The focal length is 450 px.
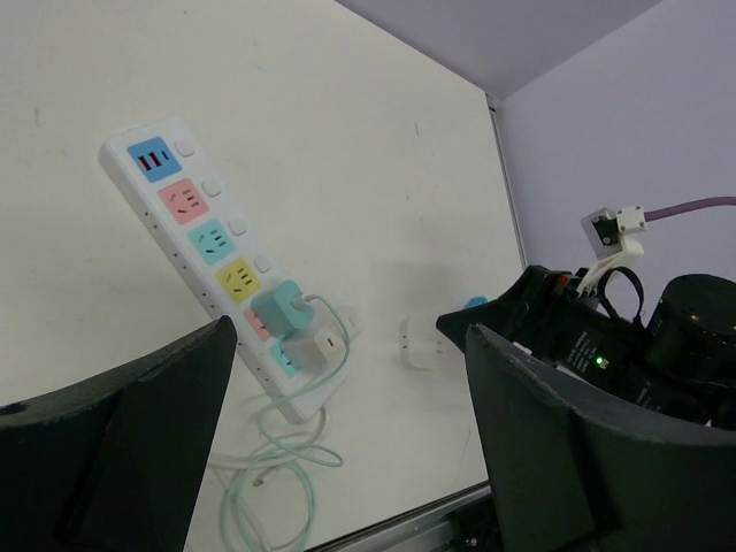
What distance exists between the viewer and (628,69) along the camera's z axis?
774mm

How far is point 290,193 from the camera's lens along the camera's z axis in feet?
1.676

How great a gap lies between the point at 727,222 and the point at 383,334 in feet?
1.792

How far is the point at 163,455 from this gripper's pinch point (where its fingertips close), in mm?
67

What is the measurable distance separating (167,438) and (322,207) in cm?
45.3

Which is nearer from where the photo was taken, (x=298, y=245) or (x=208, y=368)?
(x=208, y=368)

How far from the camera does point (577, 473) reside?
7.1 centimetres

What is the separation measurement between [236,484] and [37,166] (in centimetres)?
30.7

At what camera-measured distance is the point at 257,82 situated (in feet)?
1.699

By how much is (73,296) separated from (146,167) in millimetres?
120

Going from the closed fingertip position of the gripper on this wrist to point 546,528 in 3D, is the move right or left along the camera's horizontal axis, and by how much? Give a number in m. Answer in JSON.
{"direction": "right", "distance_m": 0.040}

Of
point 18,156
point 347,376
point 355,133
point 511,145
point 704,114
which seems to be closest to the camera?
point 18,156

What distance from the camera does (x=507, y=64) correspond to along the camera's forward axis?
85.1 centimetres

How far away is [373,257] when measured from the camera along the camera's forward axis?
57.4 centimetres

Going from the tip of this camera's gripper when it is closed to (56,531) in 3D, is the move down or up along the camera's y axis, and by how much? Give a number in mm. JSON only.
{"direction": "down", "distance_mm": 22}

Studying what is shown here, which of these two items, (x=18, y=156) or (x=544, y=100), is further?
(x=544, y=100)

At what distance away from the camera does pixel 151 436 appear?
0.308ft

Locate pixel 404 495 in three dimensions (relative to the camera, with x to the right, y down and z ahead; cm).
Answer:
(4.3, 24.6, 51.0)

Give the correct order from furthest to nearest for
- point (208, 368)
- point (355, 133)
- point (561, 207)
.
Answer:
point (561, 207) > point (355, 133) > point (208, 368)

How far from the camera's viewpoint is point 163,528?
0.100 meters

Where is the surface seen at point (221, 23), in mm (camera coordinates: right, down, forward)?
(-164, -289, 504)

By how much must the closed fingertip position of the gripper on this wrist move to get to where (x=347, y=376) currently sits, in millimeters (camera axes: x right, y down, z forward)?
(-15, 91, 350)

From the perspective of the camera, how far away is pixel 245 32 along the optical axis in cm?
52.4

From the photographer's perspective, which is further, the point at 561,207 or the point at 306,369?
the point at 561,207

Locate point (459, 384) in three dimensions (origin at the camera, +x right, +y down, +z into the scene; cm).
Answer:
(12.9, 14.6, 62.1)

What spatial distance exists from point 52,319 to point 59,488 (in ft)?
1.064

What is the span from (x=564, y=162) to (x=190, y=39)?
682 mm
